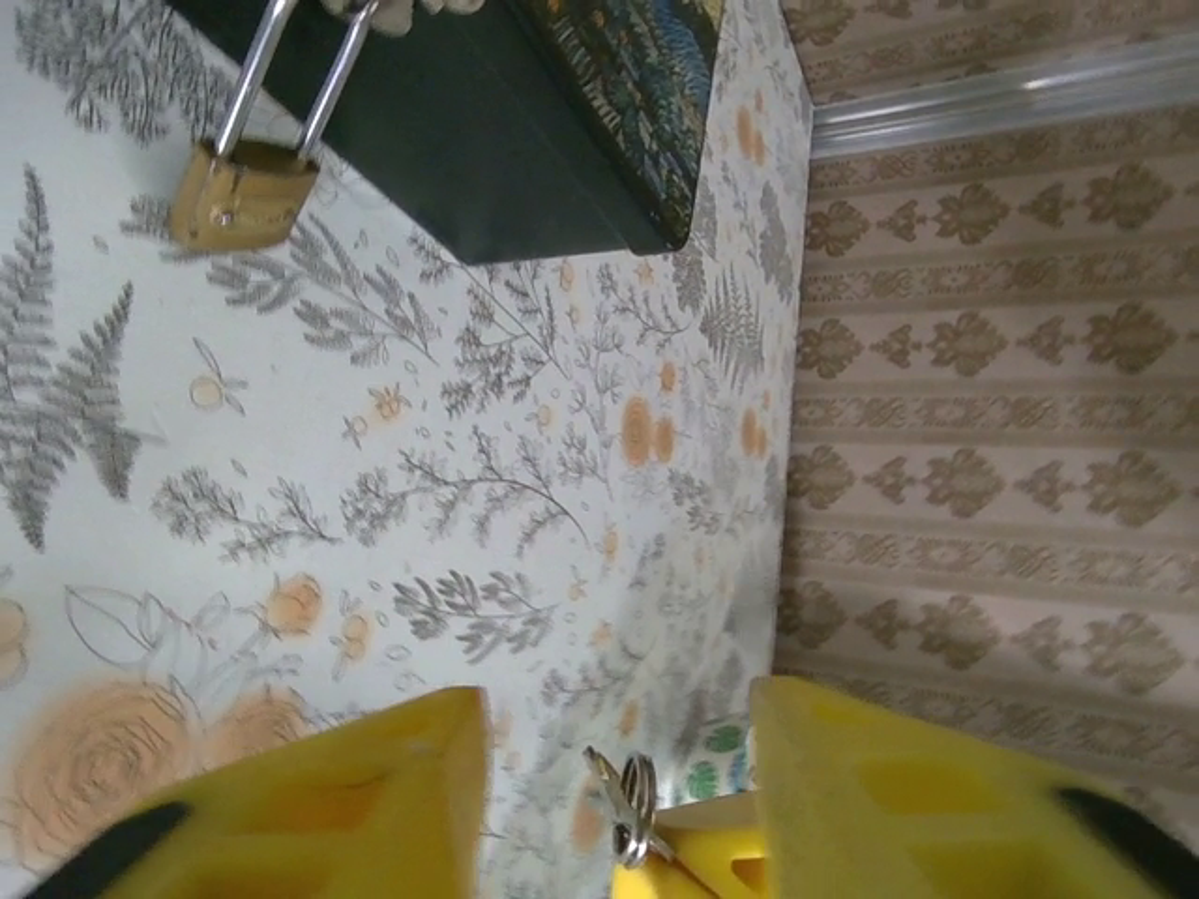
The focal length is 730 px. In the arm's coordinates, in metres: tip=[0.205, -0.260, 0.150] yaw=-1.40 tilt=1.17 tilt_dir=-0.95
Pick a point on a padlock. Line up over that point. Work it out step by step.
Padlock: at (244, 191)
Where the gripper would land: (38, 610)
Gap right in the picture ~ 0.034 m
Gap up in the picture ~ 0.094 m
Picture right, in the arm's axes = (cos(yaw), sin(yaw)) = (cos(-1.40), sin(-1.40)) = (0.170, -0.985)
Picture up, in the arm's axes = (-sin(yaw), cos(yaw)) = (0.985, 0.170)
Move = gap right * picture right + gap up * picture up = 0.034 * (0.170, -0.985) + 0.094 * (0.985, 0.170) = (0.098, -0.018) m
Goal = tip + move = (0.205, -0.260) + (0.098, -0.018) = (0.303, -0.278) m
Distance to move = sqrt(0.098**2 + (-0.018)**2) = 0.100 m
Already lined up (within 0.02 m)? 0.100 >= 0.02, so no
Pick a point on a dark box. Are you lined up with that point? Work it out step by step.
Dark box: at (531, 130)
Where the gripper would land: (38, 610)
Gap right in the picture ~ 0.084 m
Gap up in the picture ~ 0.115 m
Picture right, in the arm's axes = (cos(yaw), sin(yaw)) = (cos(-1.40), sin(-1.40)) = (0.170, -0.985)
Picture up, in the arm's axes = (-sin(yaw), cos(yaw)) = (0.985, 0.170)
Move = gap right * picture right + gap up * picture up = 0.084 * (0.170, -0.985) + 0.115 * (0.985, 0.170) = (0.128, -0.063) m
Goal = tip + move = (0.205, -0.260) + (0.128, -0.063) = (0.333, -0.323) m
Distance to move = sqrt(0.128**2 + (-0.063)**2) = 0.143 m
Lined up (within 0.02 m)? 0.143 >= 0.02, so no
